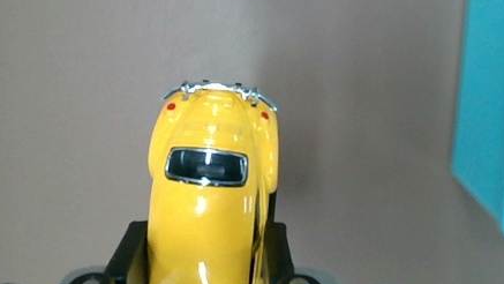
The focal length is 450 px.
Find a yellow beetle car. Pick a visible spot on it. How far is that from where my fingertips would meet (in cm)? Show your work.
Where the fingertips would meet: at (206, 248), depth ≈ 16.4 cm
Yellow beetle car: at (213, 146), depth ≈ 14.9 cm
Forward = object depth − fingertip depth = 14.9 − 16.4 = -1.5 cm
Right of the fingertips ≈ 0.4 cm
Down from the fingertips ≈ -4.0 cm
Distance = √(forward² + right² + down²) = √((-1.5)² + 0.4² + (-4.0)²) = 4.3 cm
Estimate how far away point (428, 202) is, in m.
0.319
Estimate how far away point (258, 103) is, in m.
0.164
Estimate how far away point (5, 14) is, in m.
0.341
